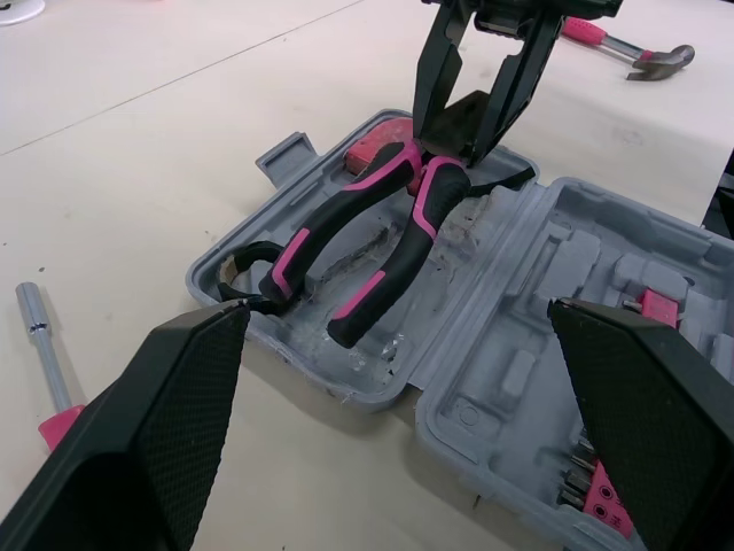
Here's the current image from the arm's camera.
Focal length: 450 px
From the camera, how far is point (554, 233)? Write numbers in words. twenty-five centimetres
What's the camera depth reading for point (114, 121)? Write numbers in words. thirty-four centimetres
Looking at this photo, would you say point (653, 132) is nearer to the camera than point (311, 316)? no
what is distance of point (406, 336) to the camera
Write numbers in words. twenty-one centimetres
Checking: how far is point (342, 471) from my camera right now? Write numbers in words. seventeen centimetres
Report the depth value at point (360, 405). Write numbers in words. eighteen centimetres
